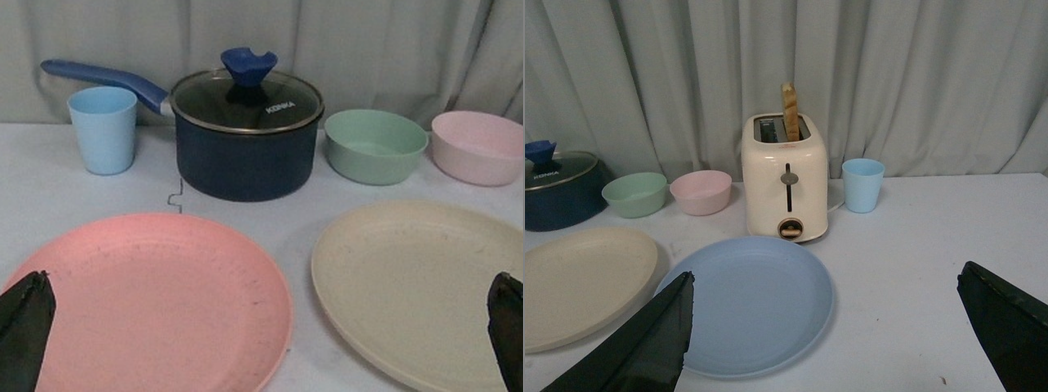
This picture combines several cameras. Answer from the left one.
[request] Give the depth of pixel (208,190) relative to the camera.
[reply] 579 mm
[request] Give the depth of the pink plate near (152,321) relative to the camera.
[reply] 426 mm
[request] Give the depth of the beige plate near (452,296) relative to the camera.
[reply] 473 mm
